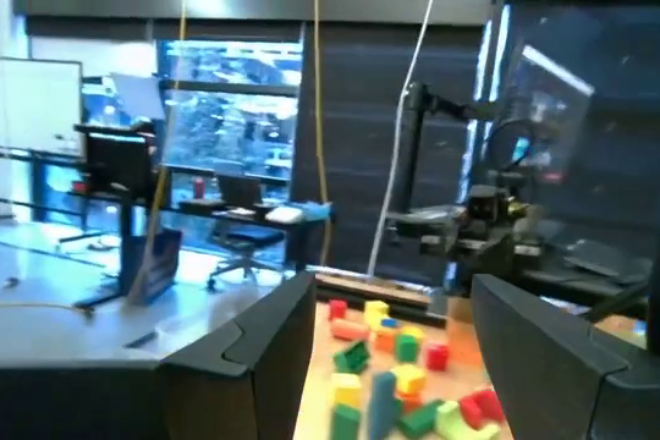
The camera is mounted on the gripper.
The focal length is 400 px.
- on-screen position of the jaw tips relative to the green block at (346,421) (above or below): Above
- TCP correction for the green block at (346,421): Left by 1 cm, down by 22 cm
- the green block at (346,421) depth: 34 cm
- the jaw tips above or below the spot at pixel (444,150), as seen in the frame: Below
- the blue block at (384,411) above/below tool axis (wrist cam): Down by 28 cm
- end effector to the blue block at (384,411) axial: 23 cm
